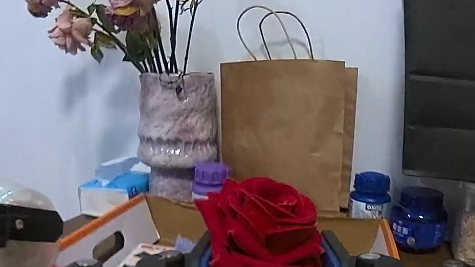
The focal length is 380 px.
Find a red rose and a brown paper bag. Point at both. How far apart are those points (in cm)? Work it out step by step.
Red rose: at (264, 238), depth ≈ 11.6 cm
Brown paper bag: at (287, 129), depth ≈ 54.3 cm
Difference across the image ≈ 6.1 cm
Depth difference = 54.3 - 11.6 = 42.7 cm
Total distance = √(difference across the image² + depth difference²) = √(6.1² + 42.7²) = 43.1 cm
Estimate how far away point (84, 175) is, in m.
0.804
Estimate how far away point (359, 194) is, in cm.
54.3
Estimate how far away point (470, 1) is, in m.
0.407
